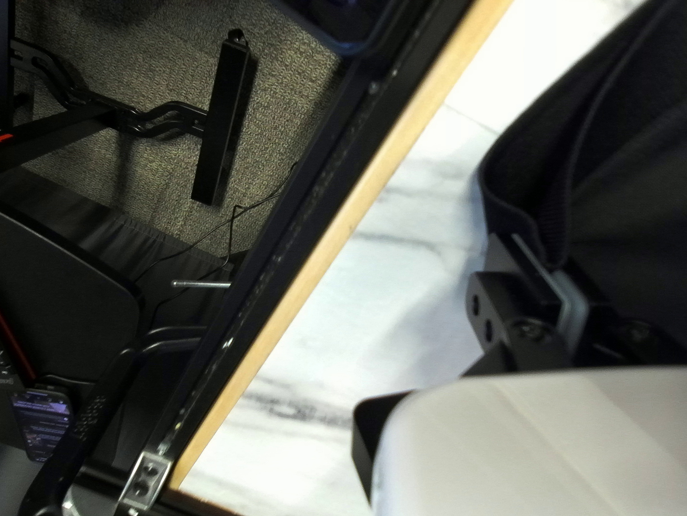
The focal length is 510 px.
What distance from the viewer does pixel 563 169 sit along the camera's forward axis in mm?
160

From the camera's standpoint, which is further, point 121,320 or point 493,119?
point 121,320

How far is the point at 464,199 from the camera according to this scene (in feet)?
0.583

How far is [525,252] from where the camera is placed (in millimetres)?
139

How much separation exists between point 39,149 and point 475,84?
2.636 ft

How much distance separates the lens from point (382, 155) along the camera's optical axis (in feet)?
0.575

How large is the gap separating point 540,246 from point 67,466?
1.205ft

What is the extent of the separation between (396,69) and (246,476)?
0.241 metres

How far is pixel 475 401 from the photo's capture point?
75mm

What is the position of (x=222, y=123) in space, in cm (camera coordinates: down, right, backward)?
(-26.7, -24.2, -99.7)

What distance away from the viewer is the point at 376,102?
170 millimetres

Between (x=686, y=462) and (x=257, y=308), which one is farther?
(x=257, y=308)

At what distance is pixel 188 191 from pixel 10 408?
25.40 inches

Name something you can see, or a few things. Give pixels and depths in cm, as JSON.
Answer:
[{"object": "sleeve hem", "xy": [544, 208], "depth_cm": 16.4}]

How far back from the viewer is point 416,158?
0.557 ft

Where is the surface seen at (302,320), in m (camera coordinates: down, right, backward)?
(0.027, -0.018, -0.219)

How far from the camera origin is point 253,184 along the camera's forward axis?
1111 millimetres

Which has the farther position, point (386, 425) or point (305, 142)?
point (305, 142)
